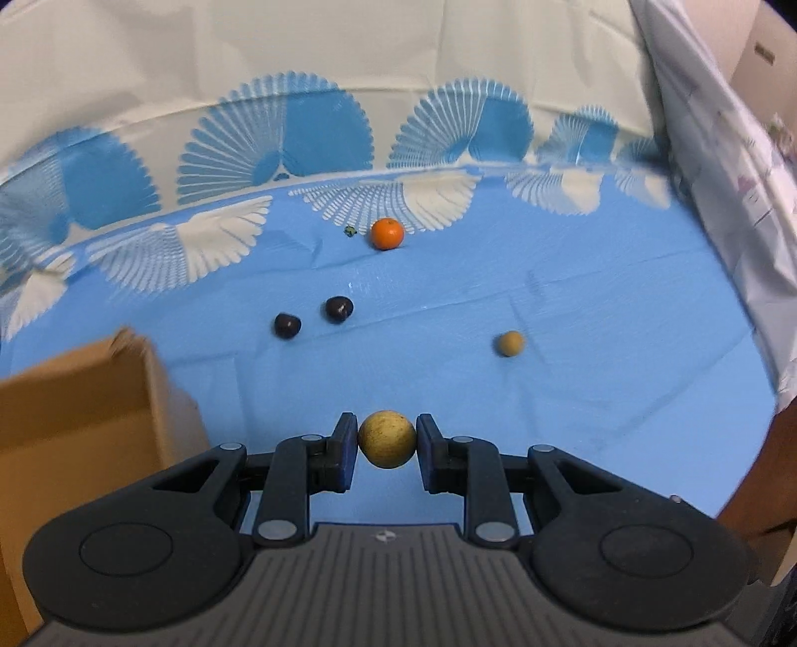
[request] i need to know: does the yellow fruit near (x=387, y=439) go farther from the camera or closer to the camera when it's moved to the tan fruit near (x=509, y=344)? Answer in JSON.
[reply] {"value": "farther"}
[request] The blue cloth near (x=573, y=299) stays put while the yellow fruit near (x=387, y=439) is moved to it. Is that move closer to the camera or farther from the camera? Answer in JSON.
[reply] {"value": "farther"}
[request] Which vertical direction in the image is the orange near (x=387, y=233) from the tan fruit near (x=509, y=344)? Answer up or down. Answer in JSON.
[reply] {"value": "up"}
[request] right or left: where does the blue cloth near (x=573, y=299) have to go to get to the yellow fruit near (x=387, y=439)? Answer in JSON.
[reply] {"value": "left"}
